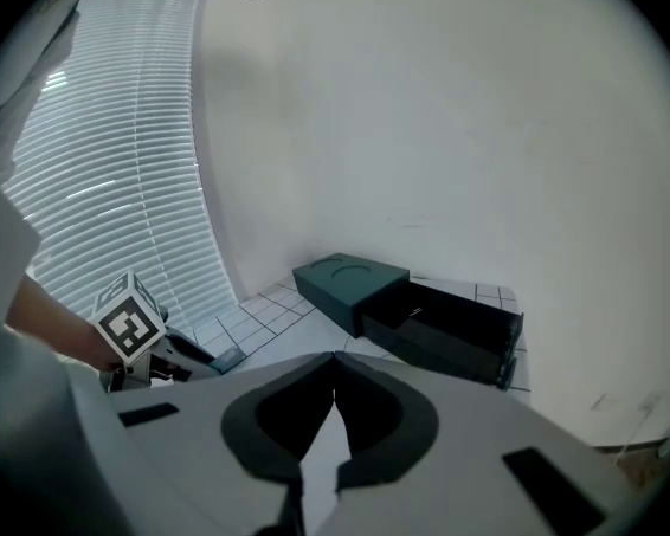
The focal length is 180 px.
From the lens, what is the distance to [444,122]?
0.858 ft

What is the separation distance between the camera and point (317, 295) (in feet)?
1.15

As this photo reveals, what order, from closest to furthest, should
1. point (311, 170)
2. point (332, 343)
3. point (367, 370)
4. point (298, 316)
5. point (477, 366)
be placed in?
point (367, 370) → point (477, 366) → point (332, 343) → point (298, 316) → point (311, 170)

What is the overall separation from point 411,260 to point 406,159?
0.24m

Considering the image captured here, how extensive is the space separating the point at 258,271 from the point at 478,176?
591 mm

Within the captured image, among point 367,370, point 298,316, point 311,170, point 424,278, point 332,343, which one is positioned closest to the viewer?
point 367,370

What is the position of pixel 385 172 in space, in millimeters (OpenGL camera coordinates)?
(118, 226, -383)

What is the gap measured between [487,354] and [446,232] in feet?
0.82

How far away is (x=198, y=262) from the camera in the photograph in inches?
15.94

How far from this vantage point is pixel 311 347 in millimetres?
279

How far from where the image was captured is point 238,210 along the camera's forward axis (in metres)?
0.45

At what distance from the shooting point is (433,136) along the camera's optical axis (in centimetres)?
28.6

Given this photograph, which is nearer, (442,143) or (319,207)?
(442,143)

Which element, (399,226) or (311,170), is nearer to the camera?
(399,226)

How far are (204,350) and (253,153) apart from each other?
0.52 m

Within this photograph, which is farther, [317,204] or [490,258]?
[317,204]

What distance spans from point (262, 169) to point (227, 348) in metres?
0.49

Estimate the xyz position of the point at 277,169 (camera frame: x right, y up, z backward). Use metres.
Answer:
(-0.184, 0.315, -0.517)

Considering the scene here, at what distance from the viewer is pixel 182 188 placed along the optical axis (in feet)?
1.15

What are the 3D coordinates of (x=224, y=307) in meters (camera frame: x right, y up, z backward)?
(-0.323, -0.114, -0.468)

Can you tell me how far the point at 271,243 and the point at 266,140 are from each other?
1.083ft

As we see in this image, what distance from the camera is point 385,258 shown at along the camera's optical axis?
469 mm

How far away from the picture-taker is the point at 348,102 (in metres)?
0.36
